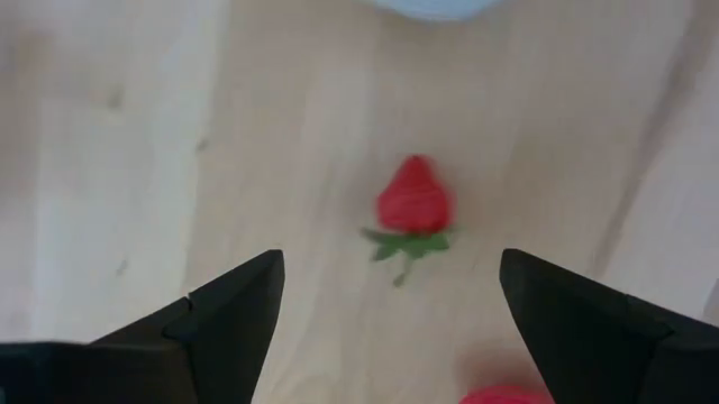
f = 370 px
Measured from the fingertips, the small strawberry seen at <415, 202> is 2 inches away.
